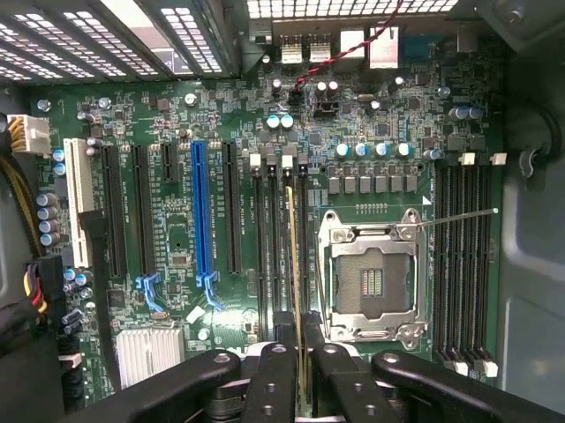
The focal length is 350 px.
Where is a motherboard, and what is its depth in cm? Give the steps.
Position in the image: (185, 184)
Opposite edges: (44, 234), (499, 207)
Size in pixels = √((499 - 44)² + (234 - 207)²) = 456 px
True size ≈ 31.9 cm
Depth = focal length × true size / size in pixels = 350 × 31.9 / 456 = 24.5 cm
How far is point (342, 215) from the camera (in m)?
0.244
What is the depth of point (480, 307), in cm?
24.7
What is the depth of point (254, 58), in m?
0.234
